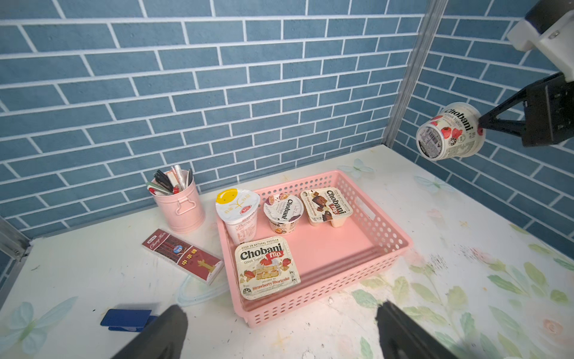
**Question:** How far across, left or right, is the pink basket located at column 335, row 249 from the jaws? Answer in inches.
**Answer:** right: 4.9 inches

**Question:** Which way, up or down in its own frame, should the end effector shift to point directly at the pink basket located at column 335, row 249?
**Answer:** down

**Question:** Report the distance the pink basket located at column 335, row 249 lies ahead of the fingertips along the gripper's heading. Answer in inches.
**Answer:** 11.4 inches

